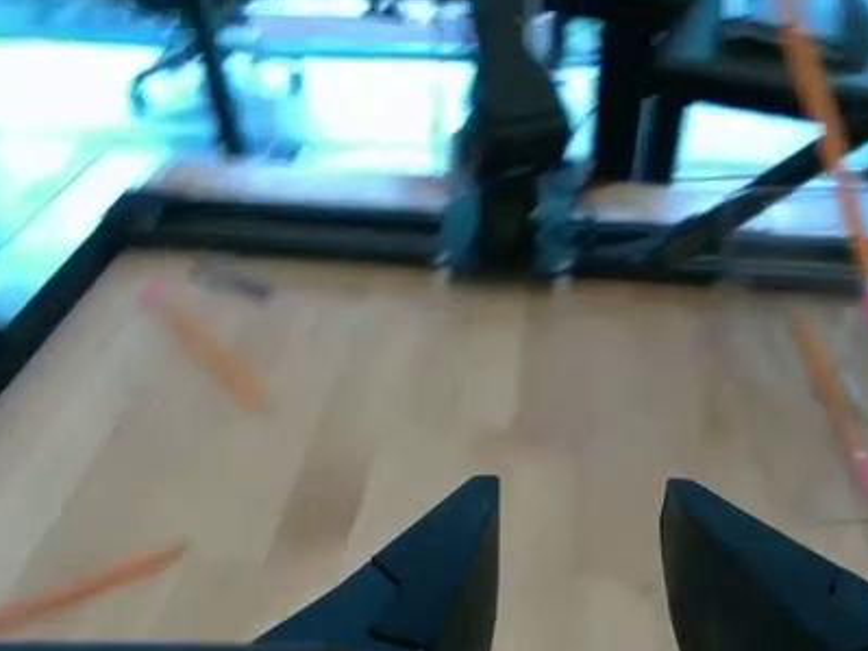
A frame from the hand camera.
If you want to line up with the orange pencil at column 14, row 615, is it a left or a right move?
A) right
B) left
B) left
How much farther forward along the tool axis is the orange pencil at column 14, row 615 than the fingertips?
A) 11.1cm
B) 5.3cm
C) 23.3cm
C) 23.3cm
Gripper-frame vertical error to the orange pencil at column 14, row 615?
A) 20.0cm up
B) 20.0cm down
B) 20.0cm down
